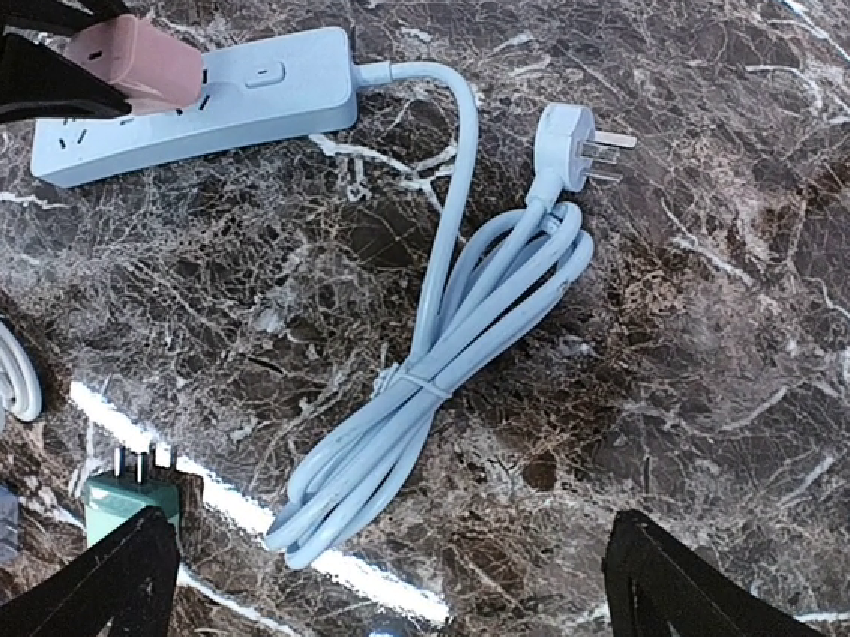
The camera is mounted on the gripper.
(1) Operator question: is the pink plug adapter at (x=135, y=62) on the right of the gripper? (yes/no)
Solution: no
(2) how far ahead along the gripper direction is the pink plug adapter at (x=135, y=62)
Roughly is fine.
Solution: 0.11 meters
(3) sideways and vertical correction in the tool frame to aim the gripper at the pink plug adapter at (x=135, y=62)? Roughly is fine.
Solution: 0.09 meters left and 0.09 meters up
